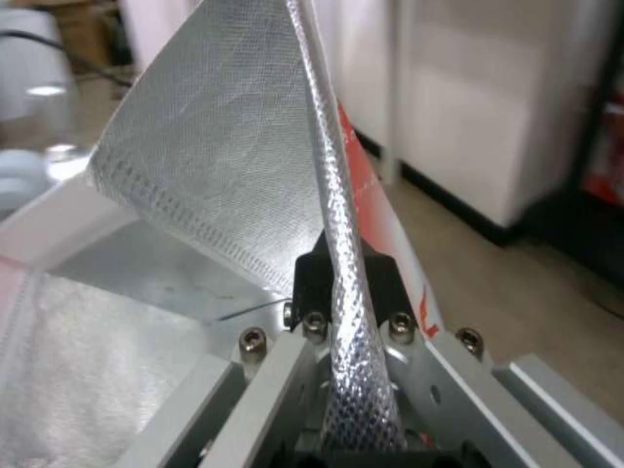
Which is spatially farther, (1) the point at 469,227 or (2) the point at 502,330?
(1) the point at 469,227

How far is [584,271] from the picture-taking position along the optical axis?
81.5 centimetres

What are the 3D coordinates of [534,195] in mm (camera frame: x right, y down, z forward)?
(641, -86, 916)

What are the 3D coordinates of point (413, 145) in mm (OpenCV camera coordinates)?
(372, -252, 1188)

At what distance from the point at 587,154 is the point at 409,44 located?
1.781 feet

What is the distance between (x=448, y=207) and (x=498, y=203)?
0.151 m

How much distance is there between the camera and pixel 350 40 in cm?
135.9

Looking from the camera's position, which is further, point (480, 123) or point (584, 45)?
point (480, 123)

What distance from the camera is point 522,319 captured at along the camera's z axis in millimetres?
743

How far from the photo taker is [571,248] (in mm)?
831

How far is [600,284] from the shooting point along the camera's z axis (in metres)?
0.786

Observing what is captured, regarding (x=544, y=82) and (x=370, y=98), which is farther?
(x=370, y=98)

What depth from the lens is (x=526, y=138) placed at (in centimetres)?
81.4

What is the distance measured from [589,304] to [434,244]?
0.369 metres

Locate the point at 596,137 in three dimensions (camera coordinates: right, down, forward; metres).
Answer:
(0.693, -0.180, 0.774)

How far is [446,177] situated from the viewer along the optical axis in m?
1.089

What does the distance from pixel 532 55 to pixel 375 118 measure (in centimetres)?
66.7

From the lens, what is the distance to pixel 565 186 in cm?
93.5

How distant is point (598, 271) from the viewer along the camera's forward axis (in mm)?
786

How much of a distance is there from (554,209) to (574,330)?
0.944 feet

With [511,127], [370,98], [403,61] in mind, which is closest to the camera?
[511,127]

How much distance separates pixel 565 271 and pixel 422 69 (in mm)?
610

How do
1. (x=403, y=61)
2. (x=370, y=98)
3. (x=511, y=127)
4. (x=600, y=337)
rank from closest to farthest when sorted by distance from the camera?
(x=600, y=337)
(x=511, y=127)
(x=403, y=61)
(x=370, y=98)
